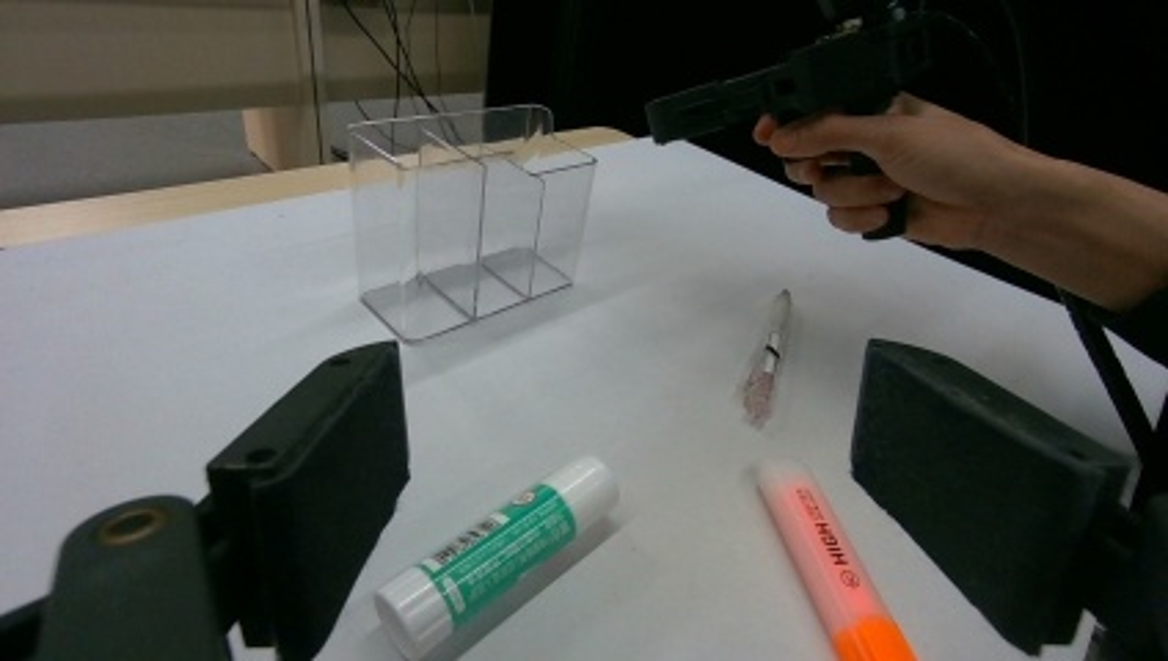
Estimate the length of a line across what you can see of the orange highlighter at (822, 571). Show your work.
Actual span ≈ 2.3 cm
Opposite edges: (803, 583), (853, 554)
Span in pixels = √((853 − 803)² + (583 − 554)²) = 58 px
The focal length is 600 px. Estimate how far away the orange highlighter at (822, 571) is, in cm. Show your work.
Distance = focal length × actual span / span in pixels = 600 × 2.3 / 58 = 23.8 cm
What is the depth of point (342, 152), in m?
2.056
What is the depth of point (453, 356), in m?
0.321
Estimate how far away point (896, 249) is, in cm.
54.0
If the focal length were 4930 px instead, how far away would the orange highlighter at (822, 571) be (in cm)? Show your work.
Distance = focal length × actual span / span in pixels = 4930 × 2.3 / 58 = 195.5 cm
